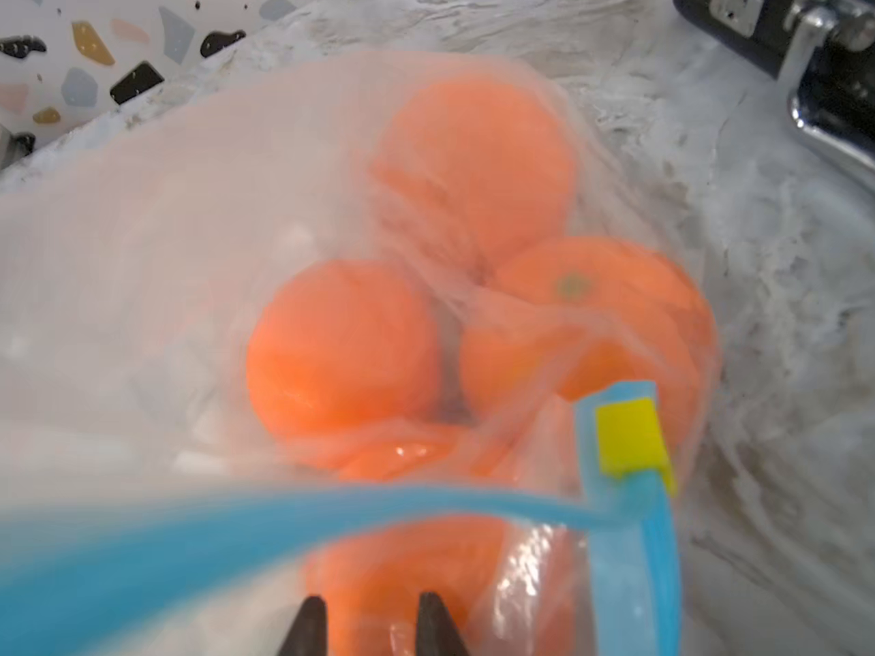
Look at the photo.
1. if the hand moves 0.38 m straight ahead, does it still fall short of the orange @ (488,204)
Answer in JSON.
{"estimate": false}
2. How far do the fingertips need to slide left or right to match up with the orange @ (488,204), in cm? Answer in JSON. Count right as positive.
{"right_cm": 5.1}
